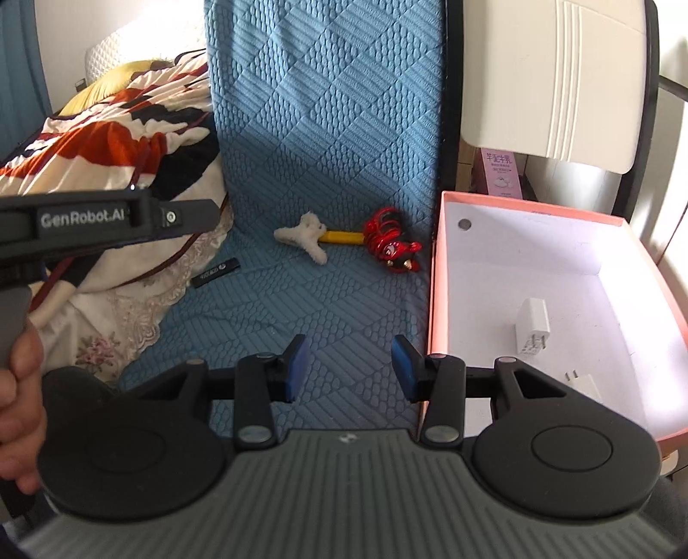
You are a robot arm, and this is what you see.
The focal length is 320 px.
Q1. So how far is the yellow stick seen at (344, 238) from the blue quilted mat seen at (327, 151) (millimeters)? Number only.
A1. 140

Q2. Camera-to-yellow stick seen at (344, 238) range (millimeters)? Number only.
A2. 507

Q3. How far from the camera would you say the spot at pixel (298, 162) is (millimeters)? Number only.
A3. 463

